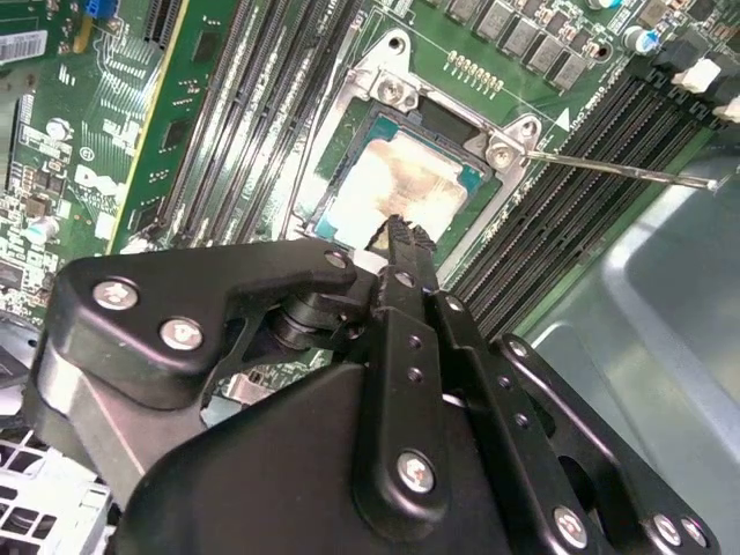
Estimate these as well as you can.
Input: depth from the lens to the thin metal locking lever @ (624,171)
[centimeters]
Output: 12.3 centimeters
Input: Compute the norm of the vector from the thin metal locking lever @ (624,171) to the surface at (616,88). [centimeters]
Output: 5.3 centimeters
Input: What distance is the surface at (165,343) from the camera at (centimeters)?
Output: 6.5 centimeters
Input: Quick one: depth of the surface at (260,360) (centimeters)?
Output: 10.2 centimeters
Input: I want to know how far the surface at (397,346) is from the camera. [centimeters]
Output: 8.7 centimeters
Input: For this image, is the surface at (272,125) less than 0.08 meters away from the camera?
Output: No
